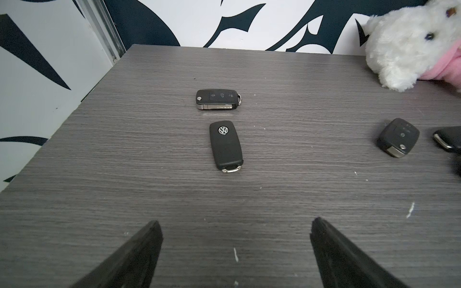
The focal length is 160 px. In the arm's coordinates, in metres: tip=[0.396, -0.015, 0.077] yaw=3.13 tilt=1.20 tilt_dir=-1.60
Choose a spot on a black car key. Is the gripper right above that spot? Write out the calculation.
Black car key: pixel (226, 148)
Spot straight below the gripper: (231, 251)
Error right in the picture ≈ -0.007 m
Error up in the picture ≈ 0.094 m
Picture right, in the arm's axes = (cos(yaw), sin(yaw)) = (cos(3.13), sin(3.13)) = (-1.000, 0.012)
Picture up, in the arm's axes = (-sin(yaw), cos(yaw)) = (-0.012, -1.000)
Move = error right × picture right + error up × picture up = -0.007 × (-1.000, 0.012) + 0.094 × (-0.012, -1.000) = (0.006, -0.094) m
New position = tip + move = (0.396, -0.015) + (0.006, -0.094) = (0.402, -0.109) m
Distance to move = √(0.006² + (-0.094)²) = 0.094 m
Lined up (within 0.02 m)? 0.094 ≥ 0.02, so no
